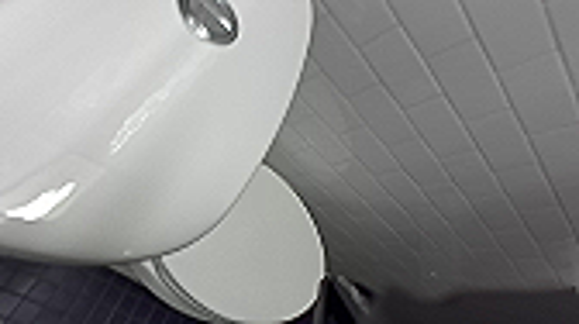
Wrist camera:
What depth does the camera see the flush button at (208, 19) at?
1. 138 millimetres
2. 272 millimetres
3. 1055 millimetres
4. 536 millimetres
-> 2
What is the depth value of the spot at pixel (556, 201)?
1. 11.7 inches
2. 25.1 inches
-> 2
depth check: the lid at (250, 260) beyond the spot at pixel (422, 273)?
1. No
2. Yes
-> 1
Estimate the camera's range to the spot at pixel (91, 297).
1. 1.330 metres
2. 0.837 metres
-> 2
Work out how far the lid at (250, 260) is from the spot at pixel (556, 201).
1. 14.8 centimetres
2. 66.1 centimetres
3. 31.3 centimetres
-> 2
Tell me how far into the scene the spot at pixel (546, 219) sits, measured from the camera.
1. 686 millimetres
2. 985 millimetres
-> 1
